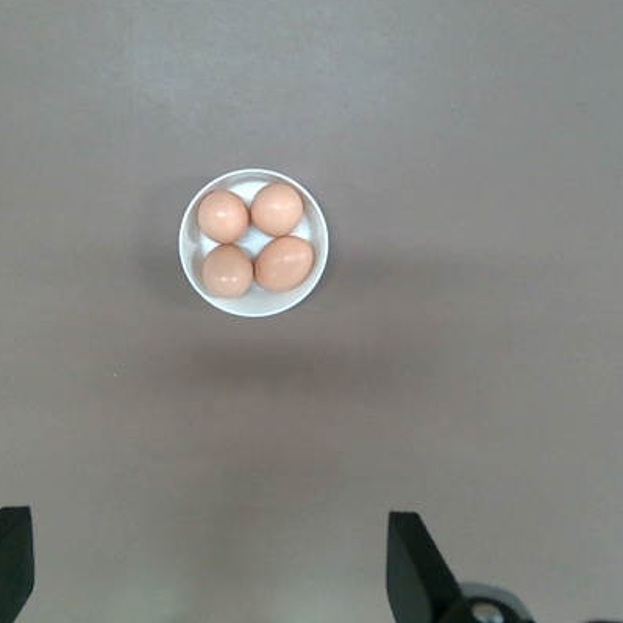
The bowl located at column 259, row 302 closer than 0.5m to the fingertips? -> yes
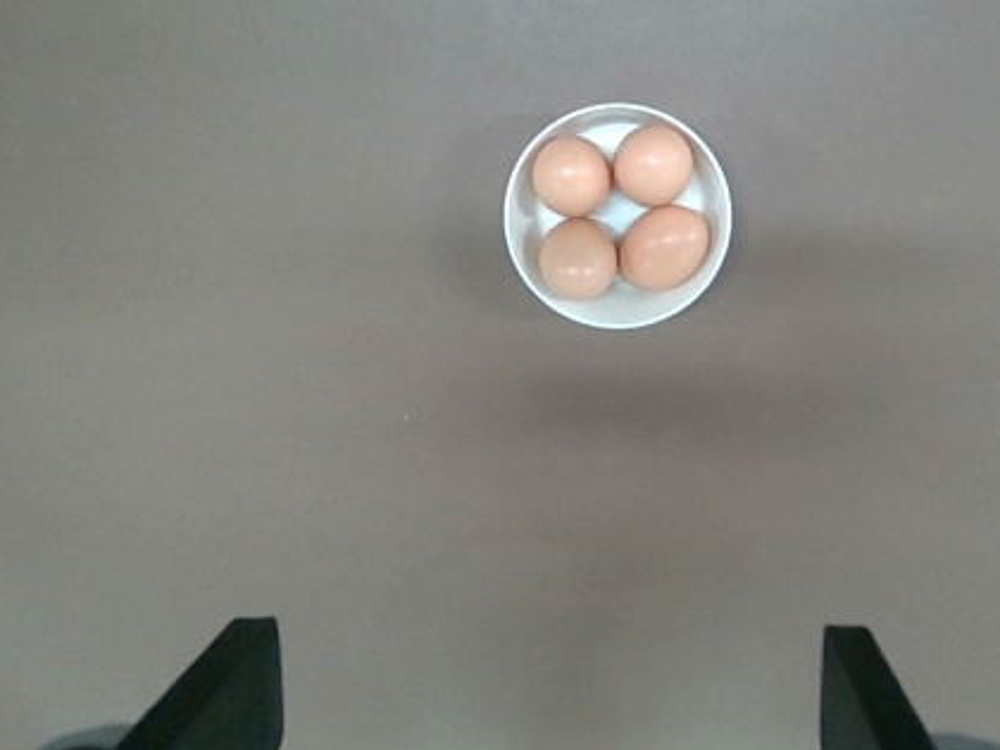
The tan egg located at column 665, row 246 closer than 0.6m to the fingertips? -> yes
